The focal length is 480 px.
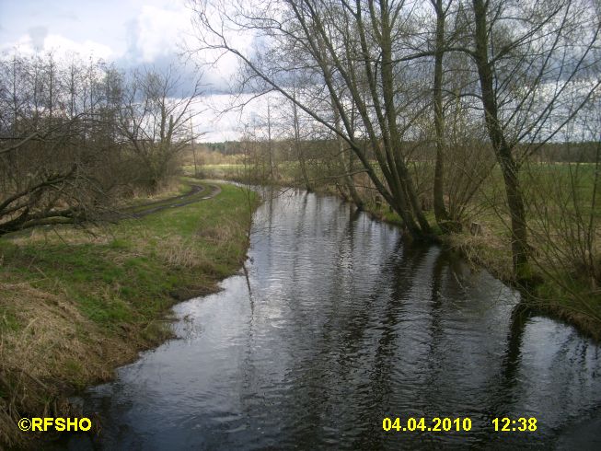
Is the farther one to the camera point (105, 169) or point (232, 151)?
point (232, 151)

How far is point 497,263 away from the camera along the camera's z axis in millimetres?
14875

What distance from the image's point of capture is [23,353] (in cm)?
720

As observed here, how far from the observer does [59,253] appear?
1298cm

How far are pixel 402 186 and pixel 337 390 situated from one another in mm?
14722

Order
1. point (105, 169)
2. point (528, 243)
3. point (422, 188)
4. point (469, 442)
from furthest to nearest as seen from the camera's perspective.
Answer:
point (422, 188), point (105, 169), point (528, 243), point (469, 442)

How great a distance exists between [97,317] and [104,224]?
110 inches

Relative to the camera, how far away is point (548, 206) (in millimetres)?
9383

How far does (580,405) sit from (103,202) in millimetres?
10410

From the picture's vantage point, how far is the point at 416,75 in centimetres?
1927

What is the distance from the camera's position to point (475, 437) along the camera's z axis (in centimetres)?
657

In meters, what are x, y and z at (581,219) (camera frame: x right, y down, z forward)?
(4.98, -0.11, 8.53)

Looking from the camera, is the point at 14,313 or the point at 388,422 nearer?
the point at 388,422

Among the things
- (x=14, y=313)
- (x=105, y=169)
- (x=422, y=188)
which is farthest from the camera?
(x=422, y=188)

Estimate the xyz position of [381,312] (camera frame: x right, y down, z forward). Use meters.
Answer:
(1.94, 2.09, 11.54)

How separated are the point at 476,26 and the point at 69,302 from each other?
1220 cm

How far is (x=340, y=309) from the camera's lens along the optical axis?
11.8 metres

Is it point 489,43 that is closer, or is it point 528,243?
point 528,243

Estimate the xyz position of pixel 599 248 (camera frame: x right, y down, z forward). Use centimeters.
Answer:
(691, 54, 1112)

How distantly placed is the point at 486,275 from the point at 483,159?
3555 mm

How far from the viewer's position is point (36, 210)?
12578mm

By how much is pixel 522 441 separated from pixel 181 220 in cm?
1709

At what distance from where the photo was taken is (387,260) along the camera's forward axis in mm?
17406
